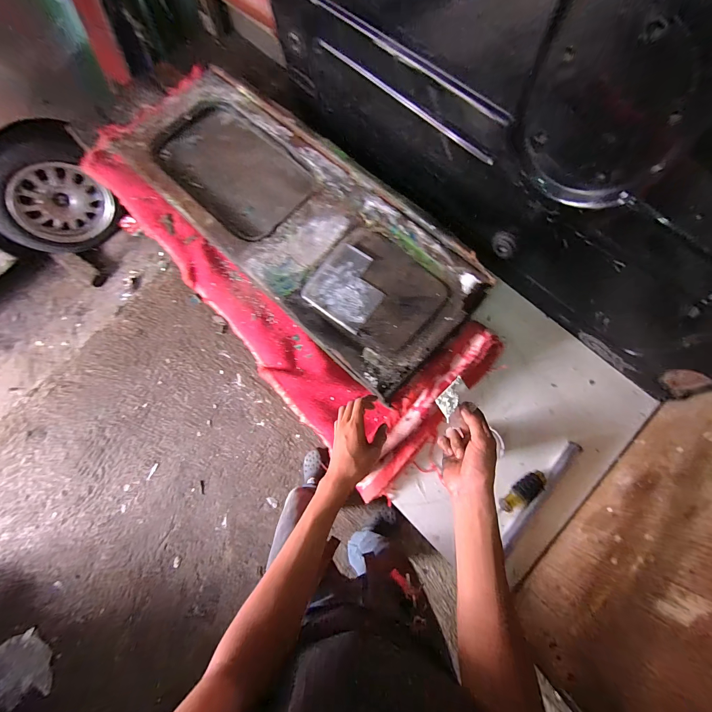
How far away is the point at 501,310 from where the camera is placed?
73.6 cm

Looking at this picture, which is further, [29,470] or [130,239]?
[130,239]

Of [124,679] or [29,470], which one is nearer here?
[124,679]

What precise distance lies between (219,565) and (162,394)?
2.497ft

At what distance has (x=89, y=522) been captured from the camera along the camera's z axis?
1283mm

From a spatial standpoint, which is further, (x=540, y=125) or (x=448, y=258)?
(x=448, y=258)

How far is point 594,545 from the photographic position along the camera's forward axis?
21.11 inches

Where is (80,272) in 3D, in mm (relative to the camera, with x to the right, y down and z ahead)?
(-1487, -450, 1687)

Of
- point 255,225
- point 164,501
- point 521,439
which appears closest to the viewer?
point 521,439

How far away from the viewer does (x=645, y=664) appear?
0.356 meters

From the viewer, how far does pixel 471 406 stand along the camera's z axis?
1.545 ft

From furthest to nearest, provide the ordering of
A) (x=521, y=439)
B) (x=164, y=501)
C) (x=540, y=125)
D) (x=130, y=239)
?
(x=130, y=239) → (x=164, y=501) → (x=521, y=439) → (x=540, y=125)

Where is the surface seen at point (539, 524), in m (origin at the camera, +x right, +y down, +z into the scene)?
(0.366, 0.337, 0.624)

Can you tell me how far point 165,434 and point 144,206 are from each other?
3.102 feet

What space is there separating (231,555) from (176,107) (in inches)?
60.36

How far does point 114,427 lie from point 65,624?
2.409 feet

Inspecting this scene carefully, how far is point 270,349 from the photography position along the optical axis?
74.1 centimetres

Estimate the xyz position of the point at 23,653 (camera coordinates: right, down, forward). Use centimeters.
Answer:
(-122.1, 109.2, 114.8)

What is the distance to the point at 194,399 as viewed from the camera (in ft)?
4.636

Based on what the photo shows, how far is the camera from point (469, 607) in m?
0.365

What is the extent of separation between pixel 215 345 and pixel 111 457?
640mm

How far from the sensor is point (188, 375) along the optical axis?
1435 mm

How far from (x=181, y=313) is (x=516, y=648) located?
1643 millimetres
